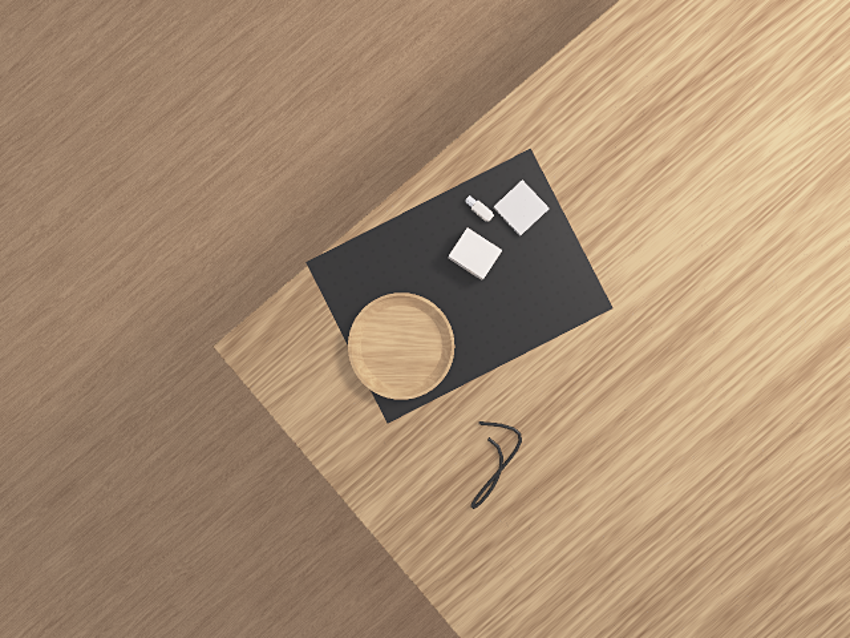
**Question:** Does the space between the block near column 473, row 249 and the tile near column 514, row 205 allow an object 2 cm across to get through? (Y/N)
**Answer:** Y

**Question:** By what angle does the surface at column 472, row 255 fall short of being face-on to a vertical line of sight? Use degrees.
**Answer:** 0 deg

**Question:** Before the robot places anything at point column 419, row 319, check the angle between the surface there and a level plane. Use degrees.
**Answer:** 1 deg

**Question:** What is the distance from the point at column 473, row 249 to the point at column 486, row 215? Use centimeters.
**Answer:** 6 cm

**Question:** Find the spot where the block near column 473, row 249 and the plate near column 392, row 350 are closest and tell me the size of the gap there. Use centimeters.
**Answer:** 8 cm

